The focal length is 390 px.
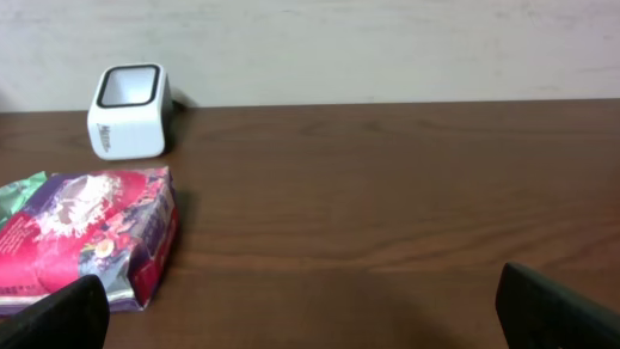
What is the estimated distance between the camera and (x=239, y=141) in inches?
19.99

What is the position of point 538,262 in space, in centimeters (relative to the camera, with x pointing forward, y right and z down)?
(32.4, 18.6, 7.2)

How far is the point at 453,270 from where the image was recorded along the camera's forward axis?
0.318m

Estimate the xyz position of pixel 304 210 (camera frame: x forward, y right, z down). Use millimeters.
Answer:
(384, -6, 36)

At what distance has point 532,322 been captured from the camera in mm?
84

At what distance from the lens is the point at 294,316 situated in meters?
0.283

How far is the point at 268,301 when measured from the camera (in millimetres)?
293

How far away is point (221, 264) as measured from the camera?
1.068 feet

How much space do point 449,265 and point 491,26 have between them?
38.8 cm

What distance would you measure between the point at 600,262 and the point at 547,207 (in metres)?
0.072

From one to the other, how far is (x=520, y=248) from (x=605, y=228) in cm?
8.9

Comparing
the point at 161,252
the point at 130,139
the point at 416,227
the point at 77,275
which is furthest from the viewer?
the point at 130,139

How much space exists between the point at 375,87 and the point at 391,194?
242 millimetres

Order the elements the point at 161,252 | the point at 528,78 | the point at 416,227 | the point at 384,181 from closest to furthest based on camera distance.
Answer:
the point at 161,252
the point at 416,227
the point at 384,181
the point at 528,78

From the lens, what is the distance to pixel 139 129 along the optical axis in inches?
17.83

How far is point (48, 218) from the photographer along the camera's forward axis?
0.948 ft

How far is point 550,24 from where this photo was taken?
0.548 m

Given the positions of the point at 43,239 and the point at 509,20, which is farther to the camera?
the point at 509,20

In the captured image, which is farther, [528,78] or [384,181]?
[528,78]

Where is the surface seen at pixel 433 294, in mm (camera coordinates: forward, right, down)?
(298, 92, 90)

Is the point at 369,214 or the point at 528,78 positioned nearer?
the point at 369,214

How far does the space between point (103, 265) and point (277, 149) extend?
26.6 centimetres

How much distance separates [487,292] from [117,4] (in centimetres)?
56.3
